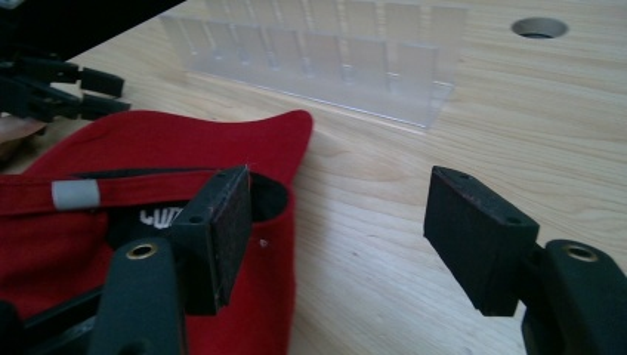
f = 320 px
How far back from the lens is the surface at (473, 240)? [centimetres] 7.6cm
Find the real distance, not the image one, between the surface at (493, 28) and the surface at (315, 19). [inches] 7.6in
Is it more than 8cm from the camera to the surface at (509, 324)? yep
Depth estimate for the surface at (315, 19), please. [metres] 0.319m
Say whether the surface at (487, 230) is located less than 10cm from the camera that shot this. yep
